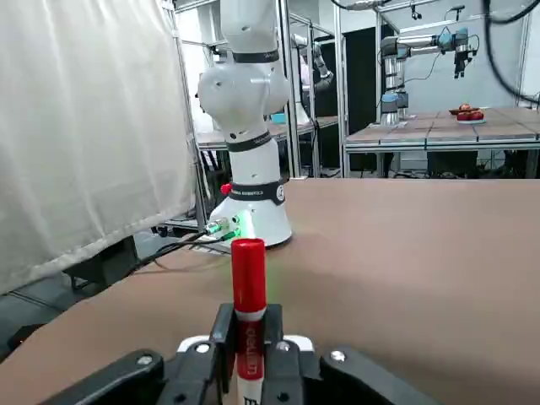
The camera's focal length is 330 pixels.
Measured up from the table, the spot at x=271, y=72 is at 369 millimeters.
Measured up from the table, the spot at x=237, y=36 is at 430 millimeters.
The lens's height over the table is 312 millimeters.
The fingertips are 216 millimeters off the table.
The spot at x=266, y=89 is 340 millimeters above the table.
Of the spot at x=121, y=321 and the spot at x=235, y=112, the spot at x=121, y=321 is lower.
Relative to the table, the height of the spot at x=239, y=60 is 396 millimeters.
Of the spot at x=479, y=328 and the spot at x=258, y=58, the spot at x=258, y=58 is higher.
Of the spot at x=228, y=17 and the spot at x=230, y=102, the spot at x=230, y=102 is lower.
